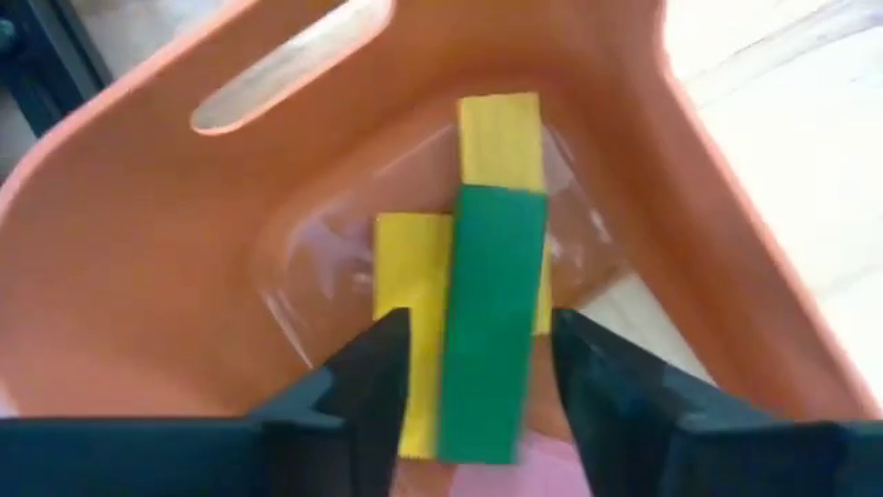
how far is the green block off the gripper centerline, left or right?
right 4 mm
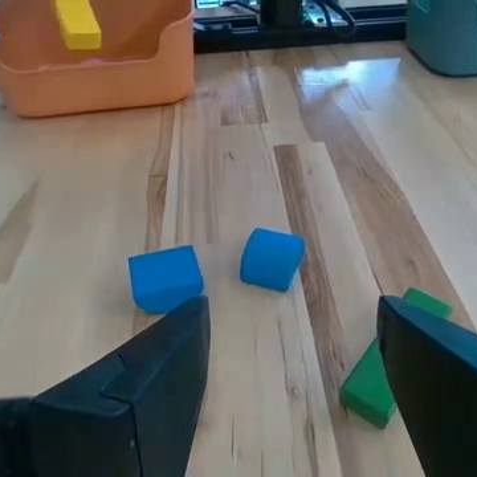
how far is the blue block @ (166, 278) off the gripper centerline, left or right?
left 61 mm
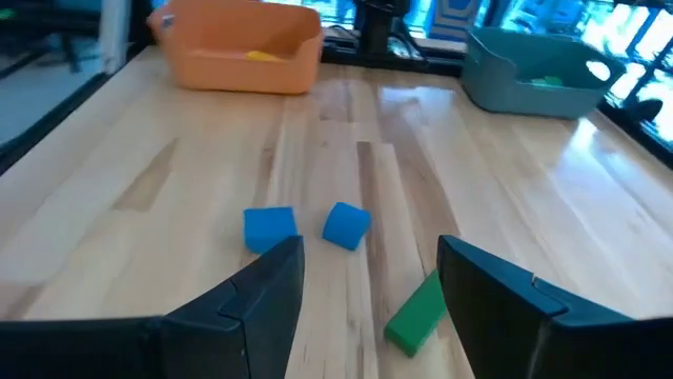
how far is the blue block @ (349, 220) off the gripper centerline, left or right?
left 6 mm
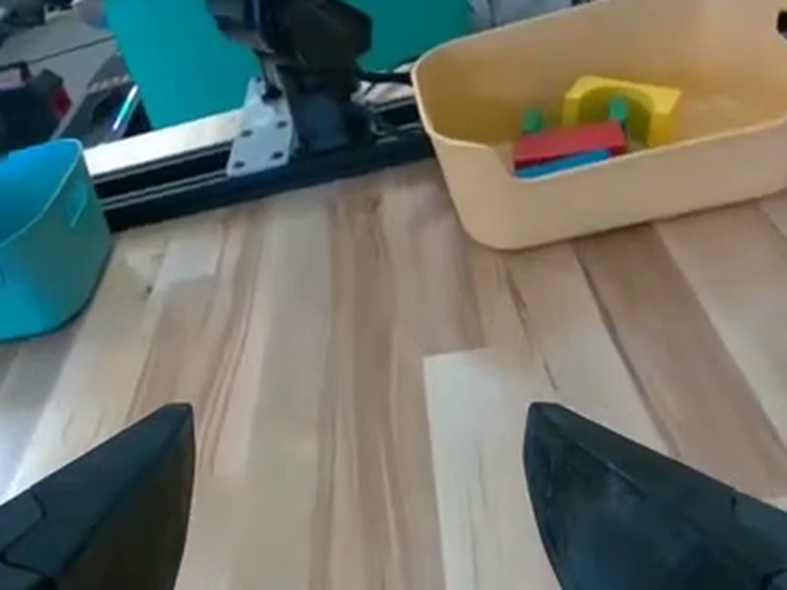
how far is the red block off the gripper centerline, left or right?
right 133 mm
